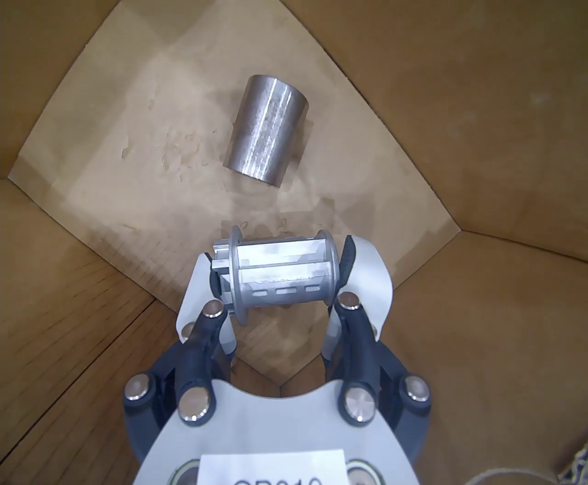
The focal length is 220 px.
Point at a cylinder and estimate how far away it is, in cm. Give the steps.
Location: (266, 132)
Opposite edges: (248, 176), (283, 82)
Size in the image = sqrt((283 - 248)**2 + (176 - 82)**2) = 100 px
Real size ~ 5.5 cm
Depth = focal length * real size / size in the image = 220 * 5.5 / 100 = 12.1 cm
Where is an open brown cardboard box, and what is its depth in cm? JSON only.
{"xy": [506, 137], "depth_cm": 8.7}
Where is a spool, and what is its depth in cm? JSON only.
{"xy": [275, 282], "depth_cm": 10.7}
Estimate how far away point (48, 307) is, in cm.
11.3
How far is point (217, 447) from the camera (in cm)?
5.5
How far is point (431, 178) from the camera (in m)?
0.16
